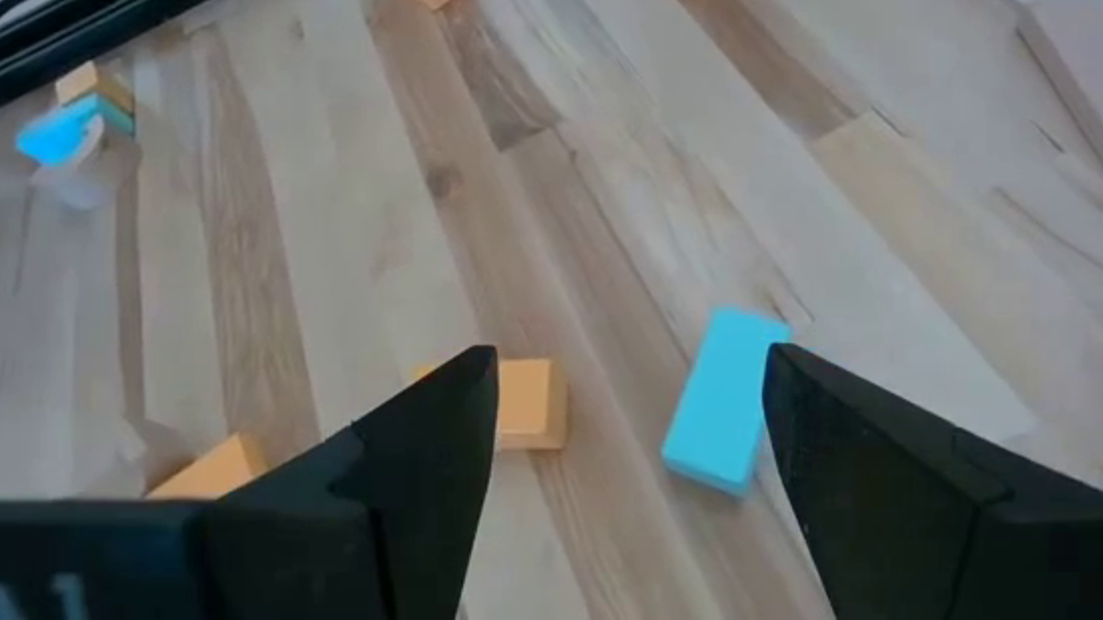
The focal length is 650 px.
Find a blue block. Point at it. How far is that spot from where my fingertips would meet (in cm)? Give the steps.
Where the fingertips would meet: at (635, 375), depth ≈ 10.9 cm
Blue block: at (720, 402), depth ≈ 23.1 cm
Ahead = object depth - fingertip depth = 23.1 - 10.9 = 12.2 cm
Right of the fingertips ≈ 4.2 cm
Down from the fingertips ≈ 3.1 cm
Total distance = sqrt(ahead^2 + right^2 + down^2) = sqrt(12.2^2 + 4.2^2 + 3.1^2) = 13.3 cm
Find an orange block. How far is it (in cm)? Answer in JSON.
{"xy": [524, 402], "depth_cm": 25.0}
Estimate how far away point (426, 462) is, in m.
0.070
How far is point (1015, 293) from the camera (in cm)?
25.2
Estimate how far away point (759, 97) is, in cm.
32.9
